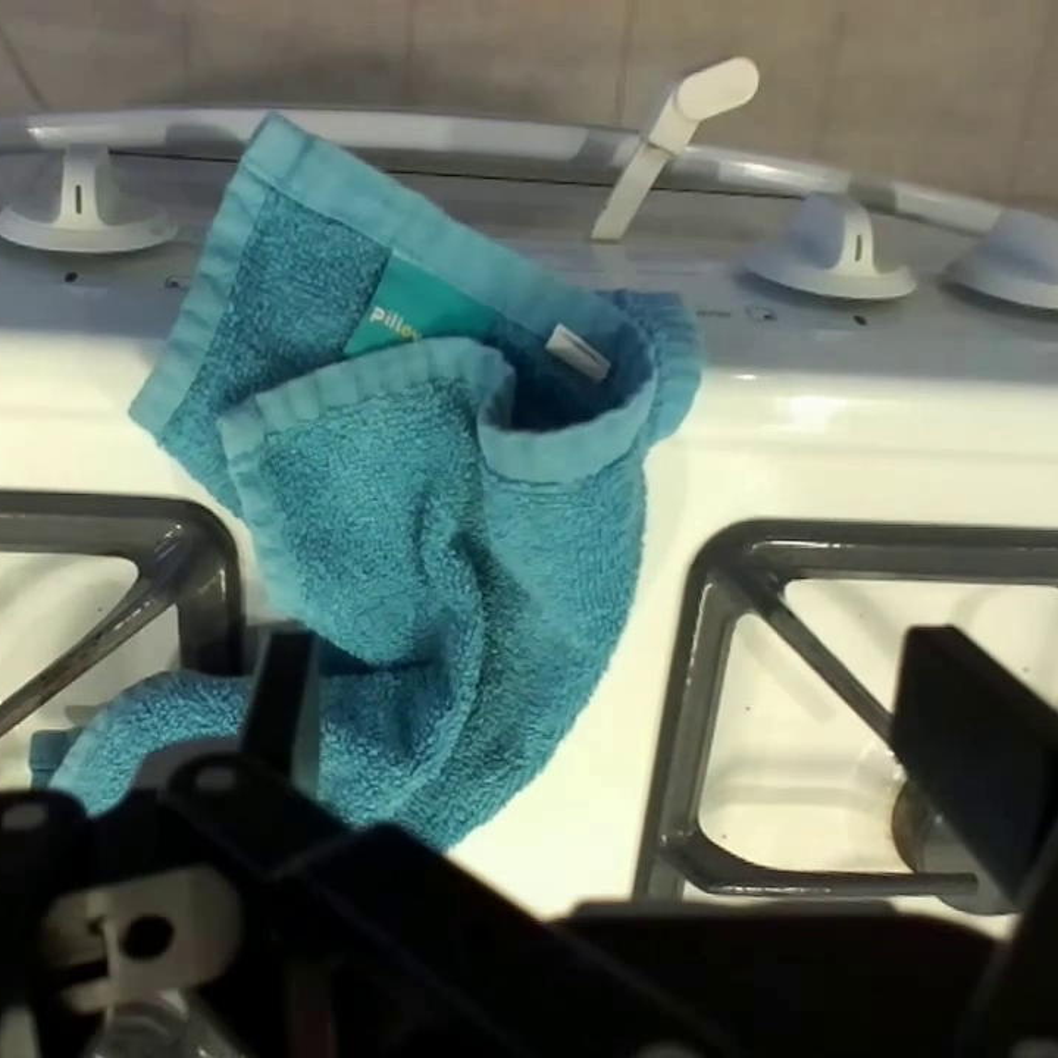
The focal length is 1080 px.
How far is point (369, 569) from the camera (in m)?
0.289
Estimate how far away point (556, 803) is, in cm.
36.6
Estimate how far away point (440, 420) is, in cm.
27.6
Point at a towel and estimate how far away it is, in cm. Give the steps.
Location: (410, 398)
Endpoints: (141, 392), (626, 611)
Size in the image = √((626 - 141)² + (611 - 392)²) = 532 px
Physical size ≈ 13.7 cm
Distance from the camera = focal length × physical size / size in the image = 1080 × 13.7 / 532 = 27.8 cm
